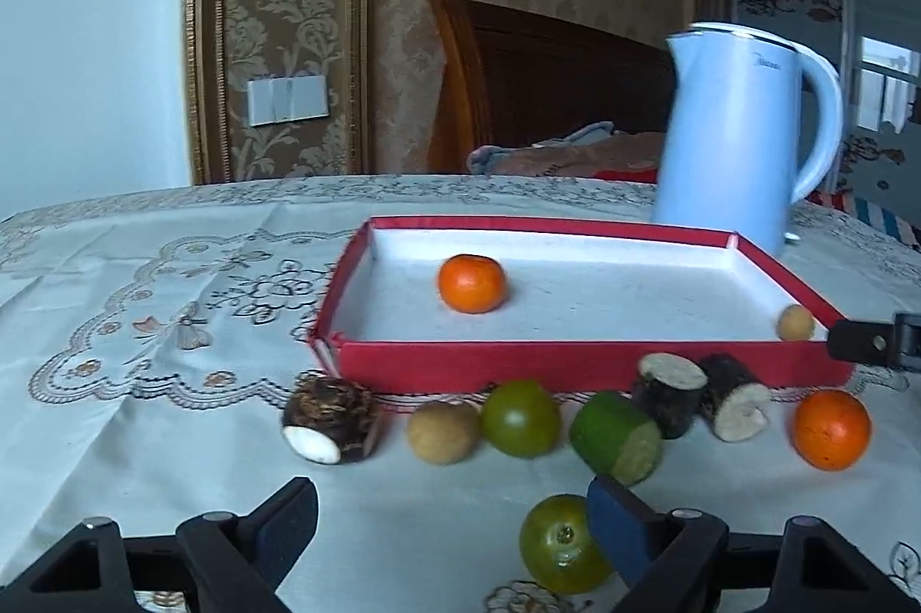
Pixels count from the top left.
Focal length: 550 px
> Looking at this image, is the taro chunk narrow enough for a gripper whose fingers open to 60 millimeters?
Yes.
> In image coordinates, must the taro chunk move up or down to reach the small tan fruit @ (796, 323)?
Up.
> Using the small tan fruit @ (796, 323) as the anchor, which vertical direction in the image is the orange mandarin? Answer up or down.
Down.
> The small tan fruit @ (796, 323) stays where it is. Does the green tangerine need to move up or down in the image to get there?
Up.
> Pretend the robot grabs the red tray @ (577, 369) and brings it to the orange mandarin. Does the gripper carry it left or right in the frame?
Right.
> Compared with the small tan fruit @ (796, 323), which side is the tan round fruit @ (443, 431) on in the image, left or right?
Left.
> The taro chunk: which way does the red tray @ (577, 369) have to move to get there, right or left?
Left.
